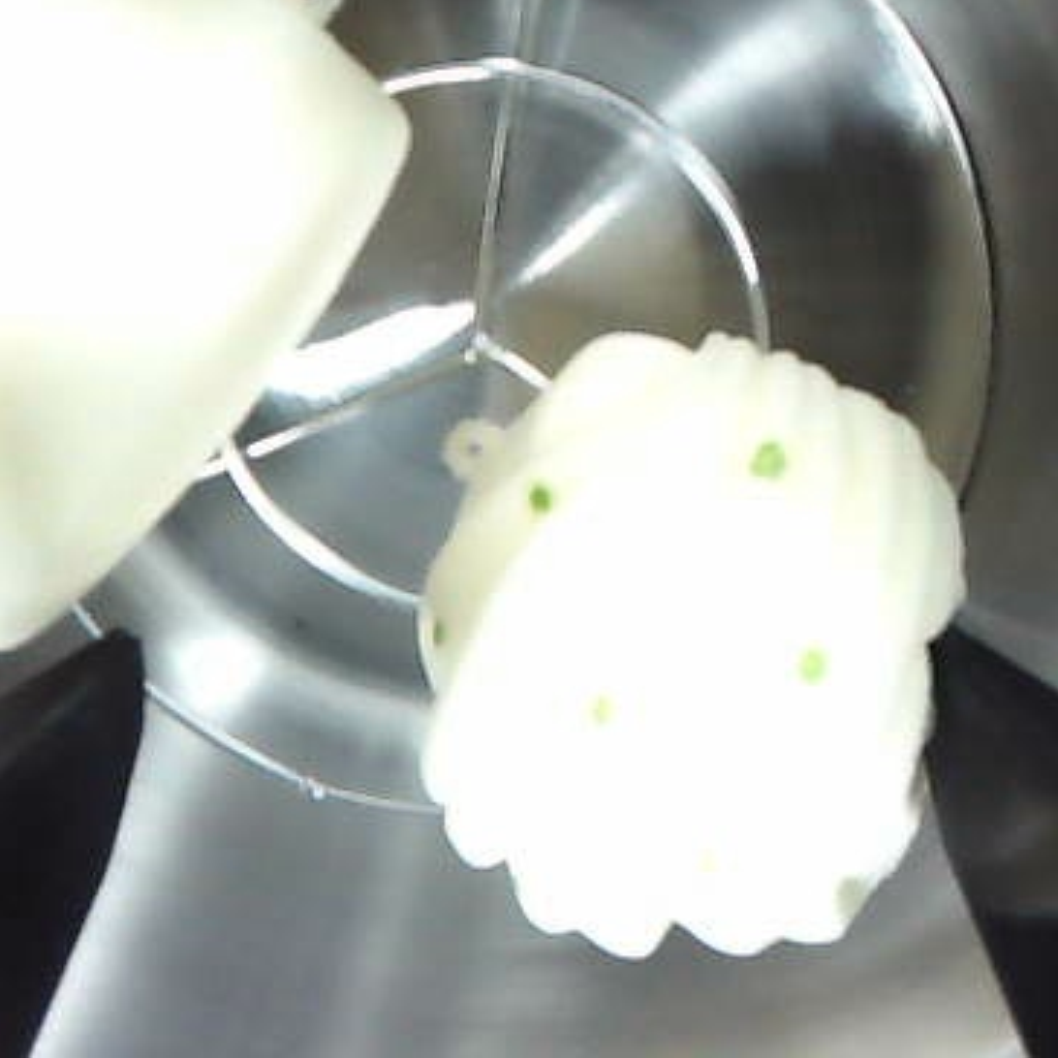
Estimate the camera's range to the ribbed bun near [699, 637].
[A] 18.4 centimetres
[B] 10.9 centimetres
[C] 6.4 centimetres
B
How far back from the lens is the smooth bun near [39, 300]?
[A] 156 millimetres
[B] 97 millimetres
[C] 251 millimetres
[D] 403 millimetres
B
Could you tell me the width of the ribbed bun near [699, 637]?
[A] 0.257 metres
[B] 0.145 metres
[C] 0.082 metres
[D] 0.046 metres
D
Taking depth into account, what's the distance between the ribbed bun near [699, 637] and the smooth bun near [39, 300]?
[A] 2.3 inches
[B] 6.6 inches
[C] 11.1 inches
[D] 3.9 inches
A
